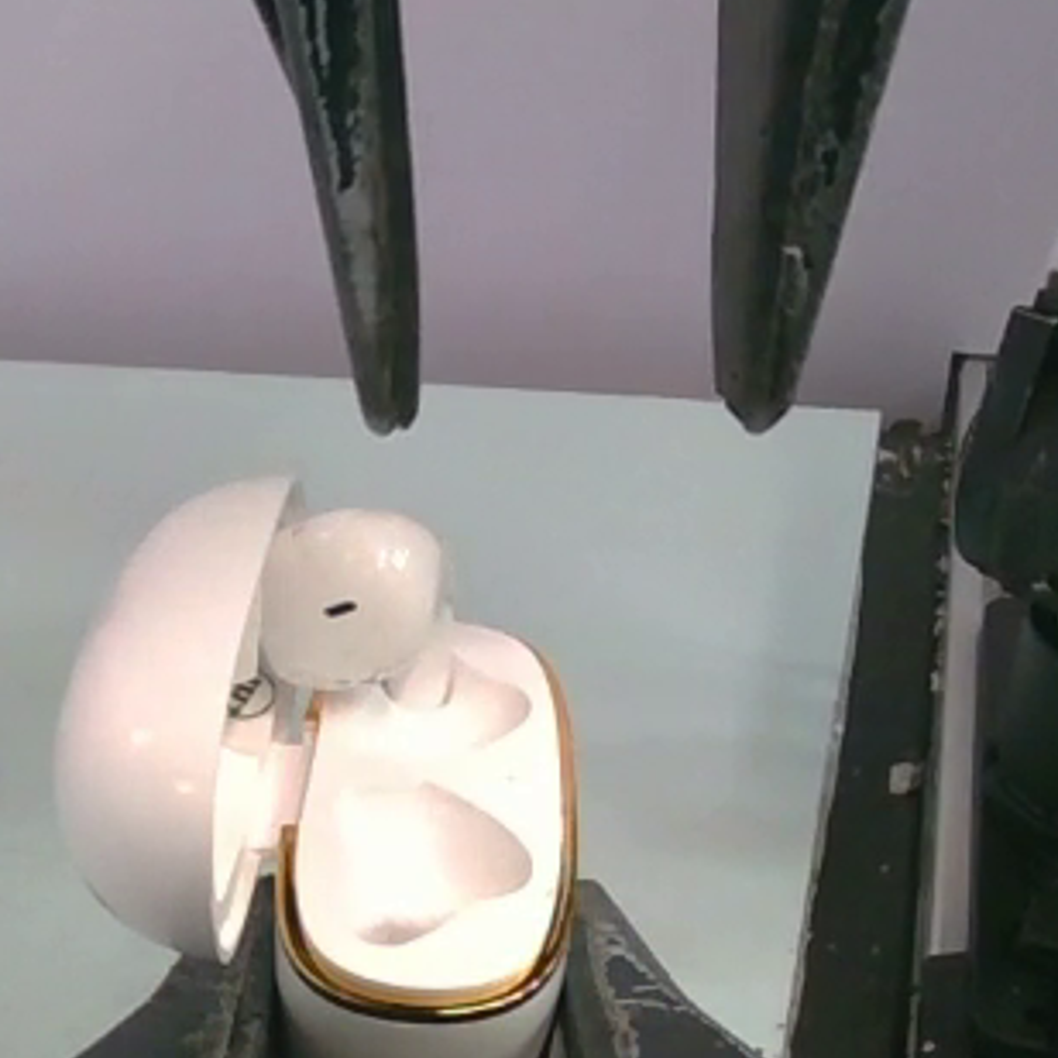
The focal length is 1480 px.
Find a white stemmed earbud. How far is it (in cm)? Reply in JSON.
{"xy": [355, 589], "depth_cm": 12.5}
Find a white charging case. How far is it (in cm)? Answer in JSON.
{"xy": [355, 795], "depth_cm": 12.1}
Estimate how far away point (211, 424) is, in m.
0.679
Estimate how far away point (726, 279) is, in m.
0.130
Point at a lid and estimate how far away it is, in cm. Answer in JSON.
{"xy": [173, 760], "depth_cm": 10.1}
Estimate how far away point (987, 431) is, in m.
0.348
